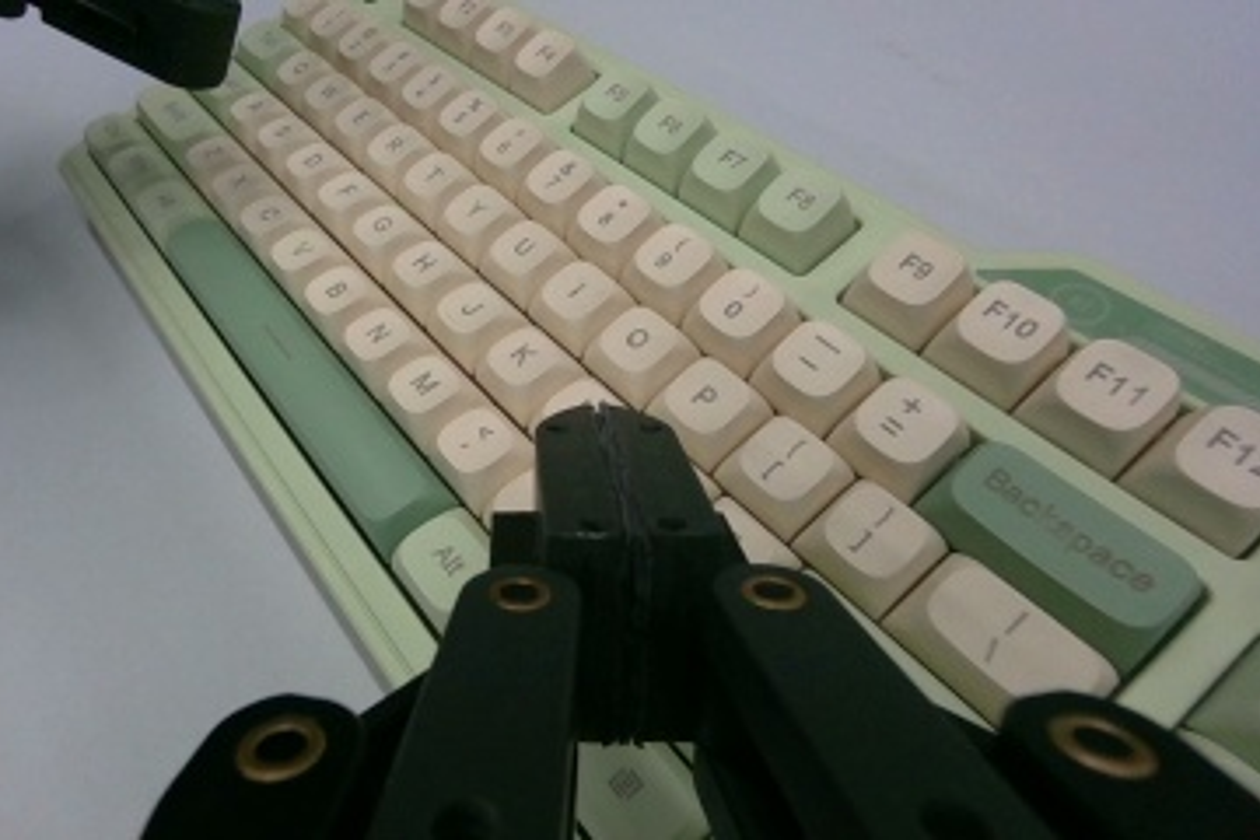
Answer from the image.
Query: If the arms must not cross, with one working from the image's left and the other from its right, which object goes to the right arm, the Backspace key at pixel (1058, 526) or the green space bar?
Result: the Backspace key
Query: Supposing the image were spun a quarter turn twice, would the green space bar lie to the right or left of the Backspace key at pixel (1058, 526)?
Result: right
Query: Someone ordered these by distance from the lens, farthest first: the Backspace key at pixel (1058, 526), then the green space bar. Is that wrong or correct?
Result: wrong
Query: Sweeping upward from the bottom border of the picture, would the green space bar be reached after the Backspace key at pixel (1058, 526)?
Result: yes
Query: If your eyes travel down the frame, which of the Backspace key at pixel (1058, 526) or the green space bar is the final one they meet?
Result: the Backspace key
